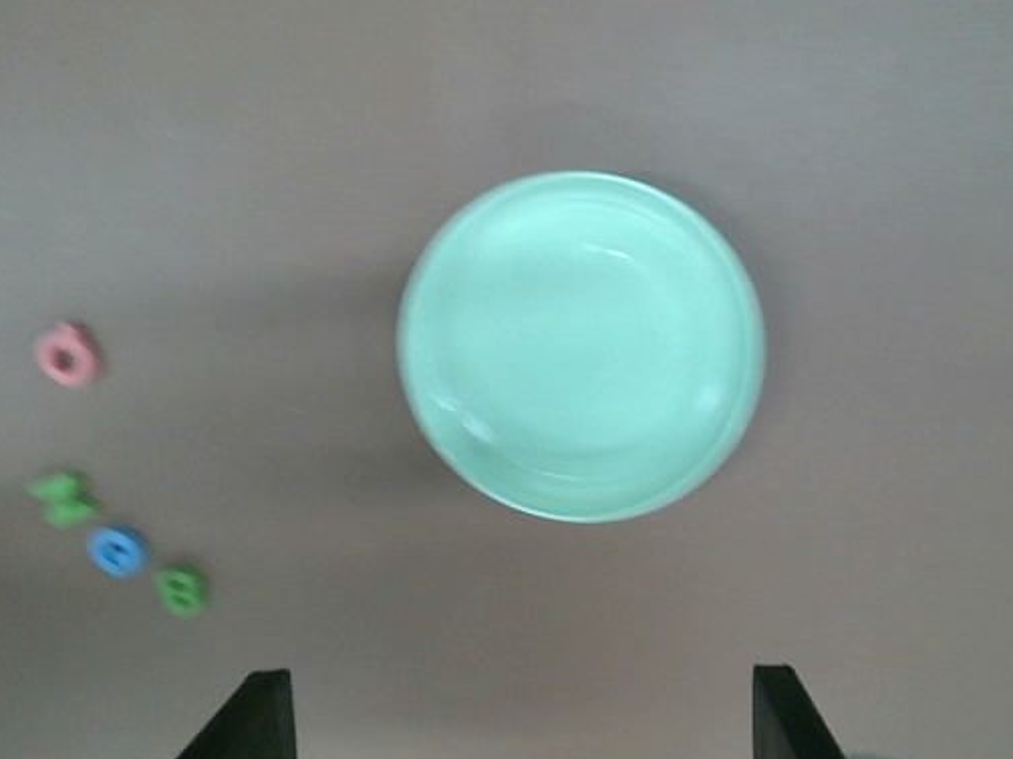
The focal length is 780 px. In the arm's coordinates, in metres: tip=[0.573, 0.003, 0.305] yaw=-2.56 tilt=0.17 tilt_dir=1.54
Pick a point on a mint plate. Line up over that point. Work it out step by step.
Mint plate: at (583, 345)
Going straight down, the gripper lands at: (600, 369)
Offset right in the image ≈ -0.011 m
Offset up in the image ≈ 0.014 m
Image right, in the arm's axes = (cos(yaw), sin(yaw)) = (cos(-2.56), sin(-2.56)) = (-0.836, -0.549)
Image up, in the arm's axes = (-sin(yaw), cos(yaw)) = (0.549, -0.836)
Move = offset right × image right + offset up × image up = -0.011 × (-0.836, -0.549) + 0.014 × (0.549, -0.836) = (0.017, -0.006) m
Target = tip + move = (0.573, 0.003) + (0.017, -0.006) = (0.590, -0.003) m
Length of the move = √(0.017² + (-0.006)²) = 0.018 m
Lined up before moving (within 0.02 m)? 0.018 < 0.02, so yes
